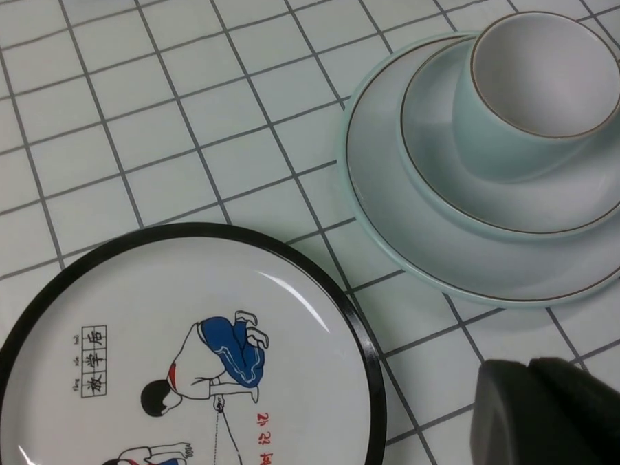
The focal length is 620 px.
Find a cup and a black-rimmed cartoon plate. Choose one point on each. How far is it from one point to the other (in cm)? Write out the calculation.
Cup: at (538, 94), depth: about 32.8 cm
Black-rimmed cartoon plate: at (187, 377), depth: about 31.5 cm
Difference in the image plane: about 23.4 cm
Depth difference = 32.8 - 31.5 = 1.3 cm
Straight-line distance = sqrt(difference in the image plane^2 + depth difference^2) = sqrt(23.4^2 + 1.3^2) = 23.4 cm
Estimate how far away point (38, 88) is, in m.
0.392
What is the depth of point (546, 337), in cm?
33.5
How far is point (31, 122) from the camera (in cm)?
38.2
